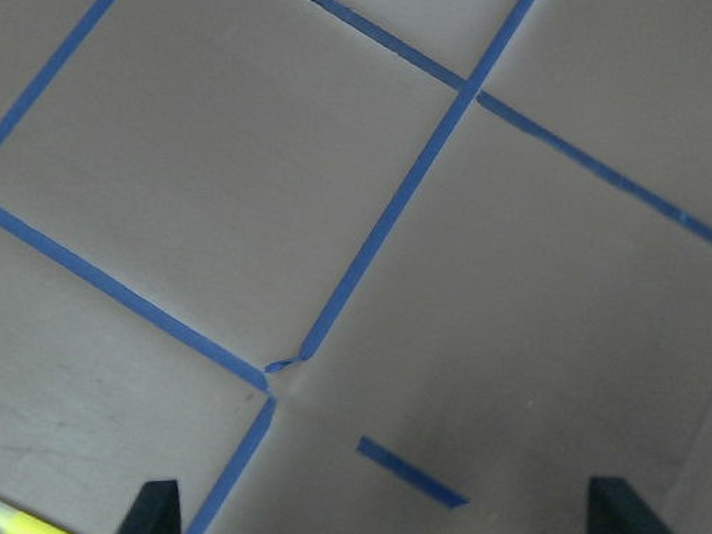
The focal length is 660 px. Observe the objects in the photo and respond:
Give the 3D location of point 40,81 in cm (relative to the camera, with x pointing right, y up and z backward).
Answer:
(-20.6, 12.2, -42.4)

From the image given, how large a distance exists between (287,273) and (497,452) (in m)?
0.170

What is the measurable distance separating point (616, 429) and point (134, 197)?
0.337 metres

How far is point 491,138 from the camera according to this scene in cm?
44.7

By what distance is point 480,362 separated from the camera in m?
0.422

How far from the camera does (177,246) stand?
0.416 metres

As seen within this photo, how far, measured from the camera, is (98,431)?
1.293 feet

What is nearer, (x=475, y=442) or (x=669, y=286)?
(x=475, y=442)

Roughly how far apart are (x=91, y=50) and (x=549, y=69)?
1.019 feet

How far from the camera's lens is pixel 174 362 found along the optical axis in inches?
15.92

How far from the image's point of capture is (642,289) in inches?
17.33

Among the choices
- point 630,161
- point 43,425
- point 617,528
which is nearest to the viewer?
point 617,528

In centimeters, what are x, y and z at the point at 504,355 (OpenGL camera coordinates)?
(9.4, -5.6, -42.4)

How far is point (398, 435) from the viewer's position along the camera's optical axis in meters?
0.410

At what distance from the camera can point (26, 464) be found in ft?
1.271

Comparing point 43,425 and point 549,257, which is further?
point 549,257

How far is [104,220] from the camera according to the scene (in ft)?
1.358

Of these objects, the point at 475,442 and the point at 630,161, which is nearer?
the point at 475,442

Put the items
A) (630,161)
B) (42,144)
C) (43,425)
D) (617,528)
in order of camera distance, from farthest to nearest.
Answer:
(630,161) > (42,144) > (43,425) > (617,528)

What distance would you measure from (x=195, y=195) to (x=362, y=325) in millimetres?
135

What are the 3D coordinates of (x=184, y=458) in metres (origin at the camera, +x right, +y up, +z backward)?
(-0.102, -0.114, -0.396)

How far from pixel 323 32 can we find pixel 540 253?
208 millimetres

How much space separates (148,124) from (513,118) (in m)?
0.243
